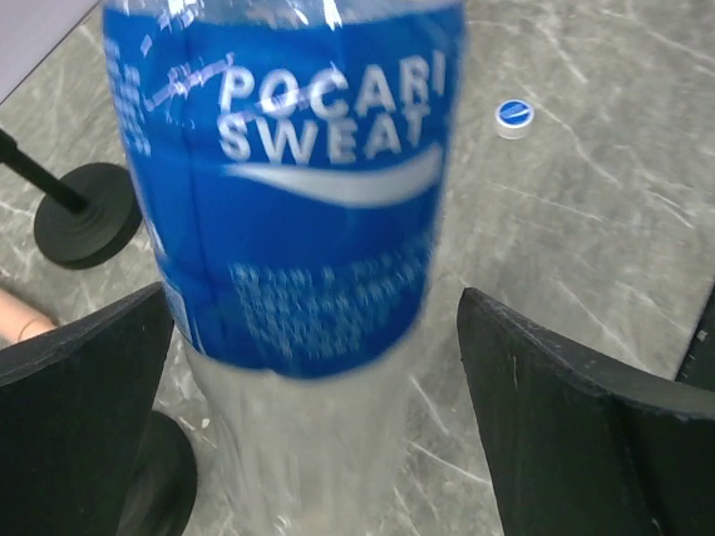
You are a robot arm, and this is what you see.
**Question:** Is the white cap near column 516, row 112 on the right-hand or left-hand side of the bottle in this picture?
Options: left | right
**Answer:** right

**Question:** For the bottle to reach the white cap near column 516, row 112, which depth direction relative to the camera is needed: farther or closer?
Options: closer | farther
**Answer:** farther

